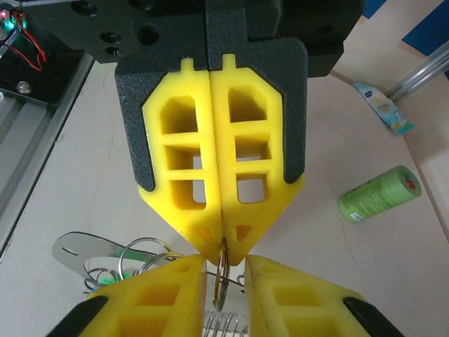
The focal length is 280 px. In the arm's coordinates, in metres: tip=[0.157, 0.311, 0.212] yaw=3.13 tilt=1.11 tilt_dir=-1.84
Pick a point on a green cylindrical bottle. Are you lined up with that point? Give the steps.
Green cylindrical bottle: at (379, 194)
Spot straight below the gripper: (227, 267)
Offset right in the image ≈ 0.305 m
Offset up in the image ≈ 0.161 m
Image right, in the arm's axes = (cos(yaw), sin(yaw)) = (cos(3.13), sin(3.13)) = (-1.000, 0.012)
Image up, in the arm's axes = (-sin(yaw), cos(yaw)) = (-0.012, -1.000)
Move = offset right · image right + offset up · image up = 0.305 · (-1.000, 0.012) + 0.161 · (-0.012, -1.000) = (-0.307, -0.157) m
Goal = tip + move = (0.157, 0.311) + (-0.307, -0.157) = (-0.150, 0.154) m
Distance to move = √((-0.307)² + (-0.157)²) = 0.345 m
Lined up (within 0.02 m)? 0.345 ≥ 0.02, so no
